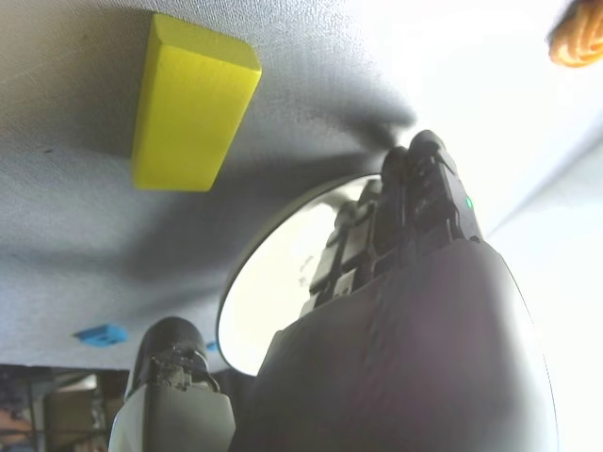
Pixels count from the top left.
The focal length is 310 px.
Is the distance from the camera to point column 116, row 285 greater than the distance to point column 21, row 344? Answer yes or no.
No.
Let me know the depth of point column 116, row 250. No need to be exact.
Its depth is about 0.16 meters.
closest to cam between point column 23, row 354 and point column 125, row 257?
Point column 125, row 257 sits closer.
